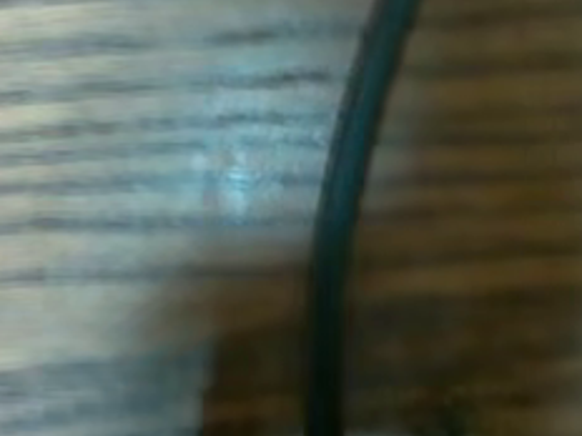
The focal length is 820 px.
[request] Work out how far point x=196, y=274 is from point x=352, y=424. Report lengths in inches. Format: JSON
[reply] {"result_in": 1.0}
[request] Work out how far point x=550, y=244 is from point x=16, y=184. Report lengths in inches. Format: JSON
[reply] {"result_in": 2.4}
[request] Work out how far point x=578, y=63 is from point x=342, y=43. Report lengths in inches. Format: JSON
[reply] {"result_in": 1.0}
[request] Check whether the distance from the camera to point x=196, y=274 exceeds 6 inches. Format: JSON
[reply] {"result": false}
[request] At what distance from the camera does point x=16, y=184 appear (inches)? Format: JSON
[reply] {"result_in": 3.8}
